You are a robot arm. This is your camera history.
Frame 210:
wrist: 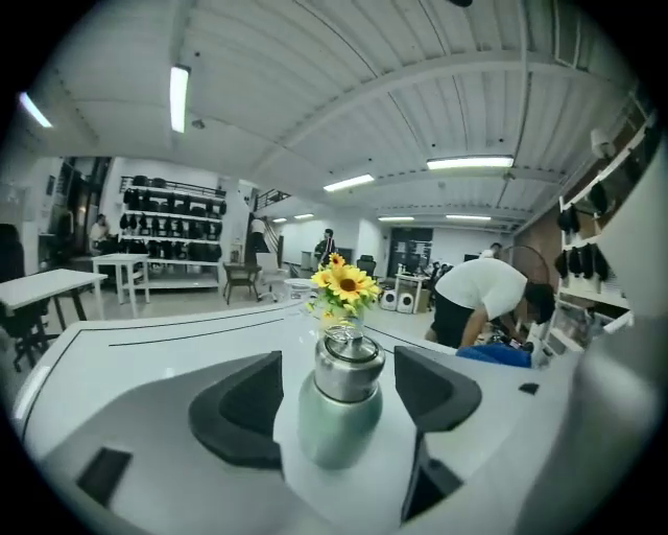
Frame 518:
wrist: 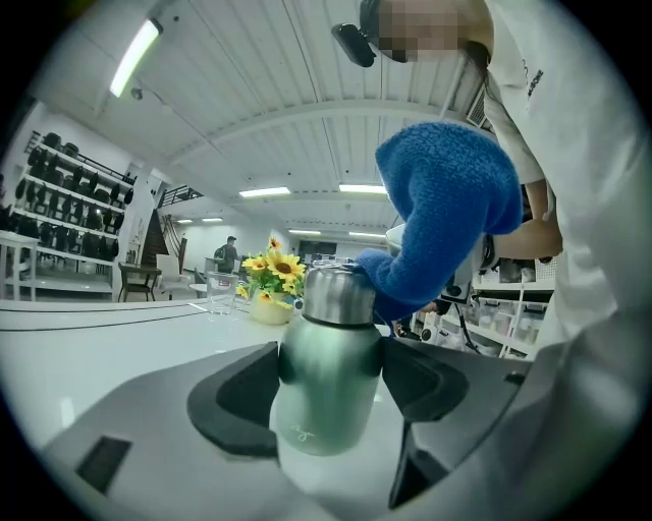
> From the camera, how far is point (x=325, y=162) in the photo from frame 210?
9.2 feet
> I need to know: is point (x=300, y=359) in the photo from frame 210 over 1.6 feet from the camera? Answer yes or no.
No
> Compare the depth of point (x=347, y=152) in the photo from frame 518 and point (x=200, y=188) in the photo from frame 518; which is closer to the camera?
Point (x=347, y=152) in the photo from frame 518
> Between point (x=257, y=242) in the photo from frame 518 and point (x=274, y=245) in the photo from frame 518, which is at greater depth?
Point (x=257, y=242) in the photo from frame 518
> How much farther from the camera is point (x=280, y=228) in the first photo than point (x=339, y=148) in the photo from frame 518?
12.4 feet
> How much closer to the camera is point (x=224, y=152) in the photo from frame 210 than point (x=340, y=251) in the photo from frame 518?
8.8 feet
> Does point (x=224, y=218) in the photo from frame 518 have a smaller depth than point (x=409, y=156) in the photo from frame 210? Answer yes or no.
No
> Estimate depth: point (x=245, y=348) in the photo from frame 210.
0.9 feet
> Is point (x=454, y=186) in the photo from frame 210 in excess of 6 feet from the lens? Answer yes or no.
Yes
